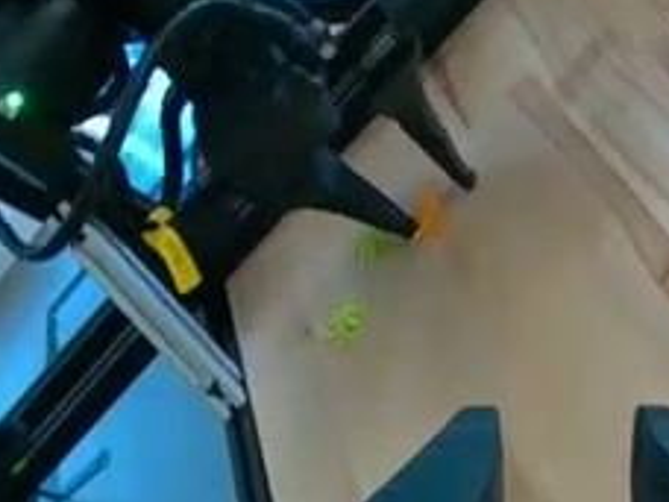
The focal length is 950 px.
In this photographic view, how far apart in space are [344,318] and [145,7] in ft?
0.60

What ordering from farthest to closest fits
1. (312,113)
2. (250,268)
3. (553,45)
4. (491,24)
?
(250,268) → (491,24) → (553,45) → (312,113)

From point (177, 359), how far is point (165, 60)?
203 mm

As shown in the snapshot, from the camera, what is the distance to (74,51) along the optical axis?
399 mm

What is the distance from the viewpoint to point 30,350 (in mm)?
3466

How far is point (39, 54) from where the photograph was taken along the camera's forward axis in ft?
1.29

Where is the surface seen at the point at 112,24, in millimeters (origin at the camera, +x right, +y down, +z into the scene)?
(-88, -92, 408)

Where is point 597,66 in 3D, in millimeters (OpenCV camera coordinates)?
(125, -88, 440)

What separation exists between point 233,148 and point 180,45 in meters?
0.05

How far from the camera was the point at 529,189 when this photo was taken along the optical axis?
435 mm

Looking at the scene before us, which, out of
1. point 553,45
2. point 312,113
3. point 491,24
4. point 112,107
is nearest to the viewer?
point 312,113

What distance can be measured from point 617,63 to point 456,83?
11.7 cm

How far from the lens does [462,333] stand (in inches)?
16.68

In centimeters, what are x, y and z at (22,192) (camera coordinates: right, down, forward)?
(-17.0, -3.2, 56.4)

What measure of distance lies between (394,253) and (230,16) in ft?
0.49

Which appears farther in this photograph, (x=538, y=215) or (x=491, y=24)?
(x=491, y=24)

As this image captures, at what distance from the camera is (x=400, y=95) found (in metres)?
0.44

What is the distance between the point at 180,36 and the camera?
1.328ft

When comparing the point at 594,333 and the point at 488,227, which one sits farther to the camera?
the point at 488,227

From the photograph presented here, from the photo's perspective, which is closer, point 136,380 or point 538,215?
point 538,215

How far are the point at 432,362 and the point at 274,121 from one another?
0.13 m

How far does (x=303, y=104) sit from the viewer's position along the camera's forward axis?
0.39m

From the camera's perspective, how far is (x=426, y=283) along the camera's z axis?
1.513 ft
